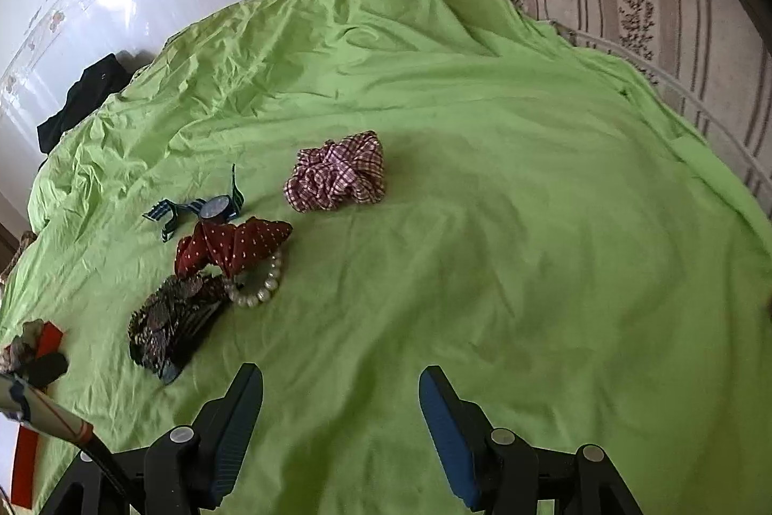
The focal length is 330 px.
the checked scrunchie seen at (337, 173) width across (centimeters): 7.7
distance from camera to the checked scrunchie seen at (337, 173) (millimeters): 230
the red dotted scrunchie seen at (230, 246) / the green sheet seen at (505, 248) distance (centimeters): 17.4
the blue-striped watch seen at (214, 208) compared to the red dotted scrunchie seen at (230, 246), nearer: red dotted scrunchie
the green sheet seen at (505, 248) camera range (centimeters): 17.4
